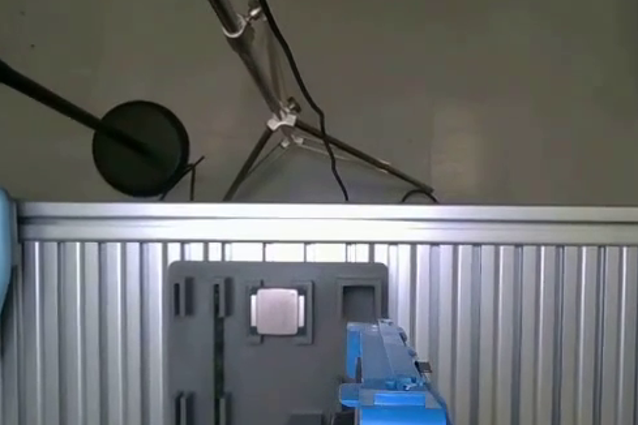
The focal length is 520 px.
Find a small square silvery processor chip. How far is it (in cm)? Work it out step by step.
Pixel: (277, 305)
Edges: (252, 311), (300, 311)
Apparent size = 300 - 252 = 48 px
Real size ≈ 4.4 cm
Depth = focal length × real size / apparent size = 520 × 4.4 / 48 = 47.7 cm
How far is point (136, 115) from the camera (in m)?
1.235
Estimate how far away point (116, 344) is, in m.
0.488
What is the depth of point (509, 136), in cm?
130.8
